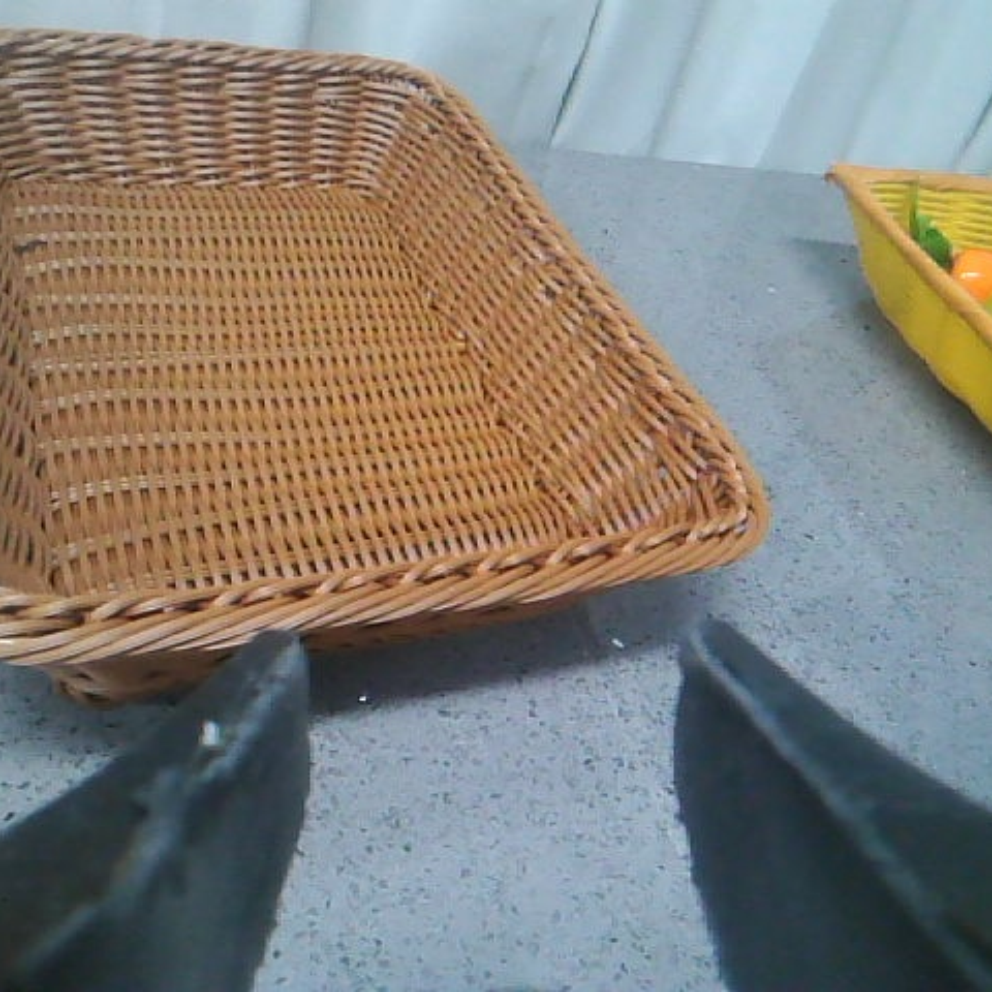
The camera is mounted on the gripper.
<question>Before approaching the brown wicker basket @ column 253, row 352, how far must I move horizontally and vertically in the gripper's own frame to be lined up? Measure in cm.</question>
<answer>8.9 to the left and 3.1 down</answer>
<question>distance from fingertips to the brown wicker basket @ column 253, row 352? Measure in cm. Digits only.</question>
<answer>31.0</answer>
